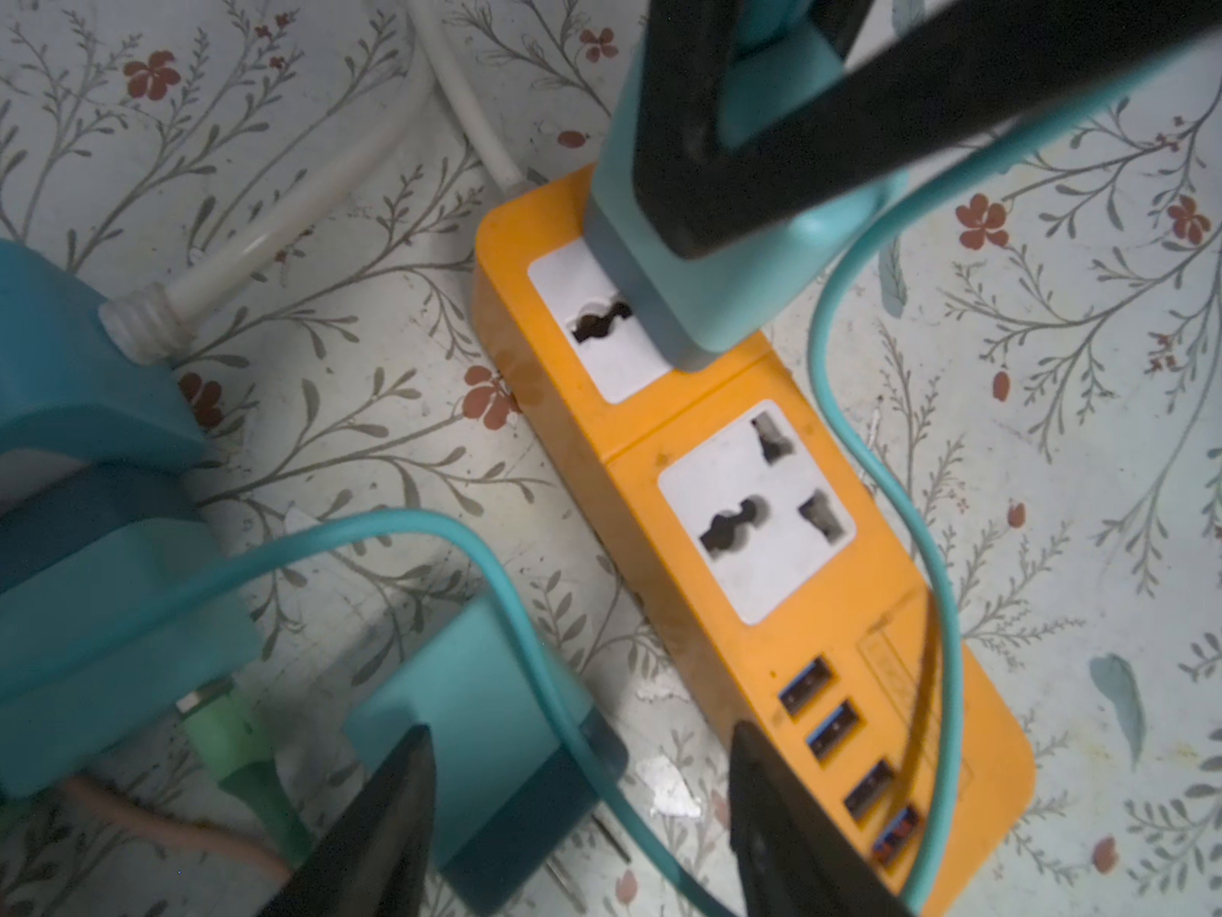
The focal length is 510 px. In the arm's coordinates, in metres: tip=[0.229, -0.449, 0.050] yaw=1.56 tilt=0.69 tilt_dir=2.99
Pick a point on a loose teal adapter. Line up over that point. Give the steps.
Loose teal adapter: pixel (459, 697)
Spot straight below the gripper: (577, 741)
Error right in the picture ≈ -0.022 m
Error up in the picture ≈ 0.008 m
Picture right, in the arm's axes = (cos(yaw), sin(yaw)) = (cos(1.56), sin(1.56)) = (0.011, 1.000)
Picture up, in the arm's axes = (-sin(yaw), cos(yaw)) = (-1.000, 0.011)
Move = error right × picture right + error up × picture up = -0.022 × (0.011, 1.000) + 0.008 × (-1.000, 0.011) = (-0.008, -0.022) m
Target = tip + move = (0.229, -0.449) + (-0.008, -0.022) = (0.221, -0.471) m
Length of the move = √((-0.008)² + (-0.022)²) = 0.023 m
Already lined up (within 0.02 m)? 0.023 ≥ 0.02, so no
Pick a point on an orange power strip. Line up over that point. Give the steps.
Orange power strip: pixel (646, 468)
Spot straight below the gripper: (577, 741)
Error right in the picture ≈ 0.014 m
Error up in the picture ≈ 0.049 m
Picture right, in the arm's axes = (cos(yaw), sin(yaw)) = (cos(1.56), sin(1.56)) = (0.011, 1.000)
Picture up, in the arm's axes = (-sin(yaw), cos(yaw)) = (-1.000, 0.011)
Move = error right × picture right + error up × picture up = 0.014 × (0.011, 1.000) + 0.049 × (-1.000, 0.011) = (-0.049, 0.015) m
Target = tip + move = (0.229, -0.449) + (-0.049, 0.015) = (0.180, -0.434) m
Length of the move = √((-0.049)² + 0.015²) = 0.051 m
Already lined up (within 0.02 m)? 0.051 ≥ 0.02, so no
